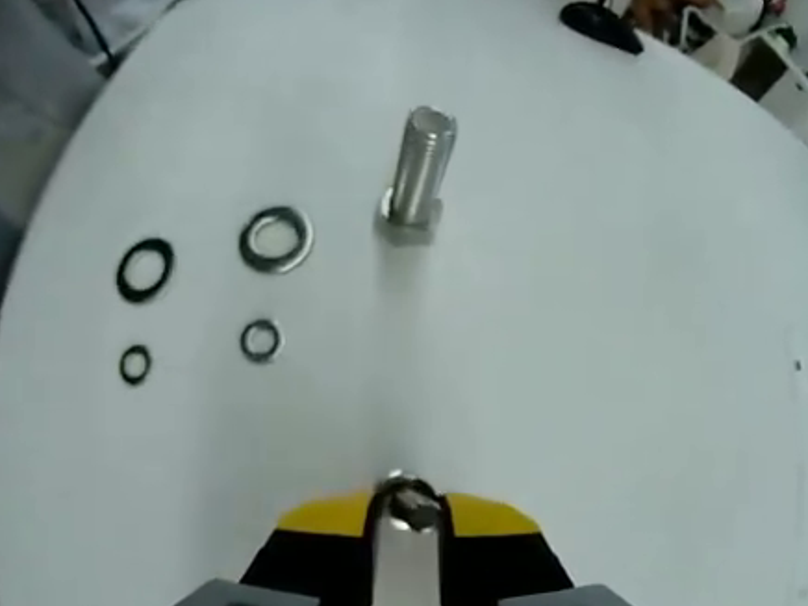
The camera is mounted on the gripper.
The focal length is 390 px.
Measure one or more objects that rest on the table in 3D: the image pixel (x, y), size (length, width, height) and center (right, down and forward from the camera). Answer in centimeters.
silver metal bolt: [410, 212], [2.4, 2.0, 6.5], [0.5, -4.7, 15.7] cm

